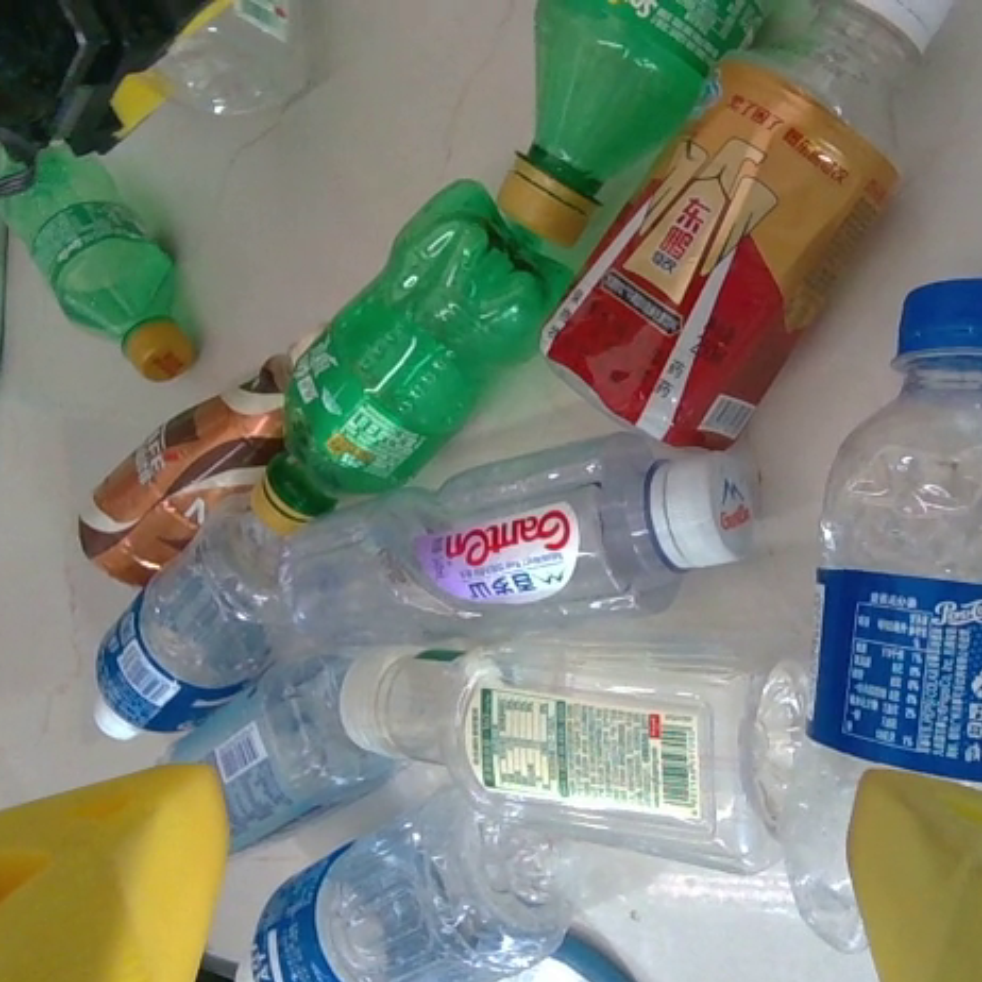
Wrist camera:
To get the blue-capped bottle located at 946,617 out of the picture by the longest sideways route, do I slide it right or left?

Left

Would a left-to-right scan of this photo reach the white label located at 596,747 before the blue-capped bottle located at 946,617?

Yes

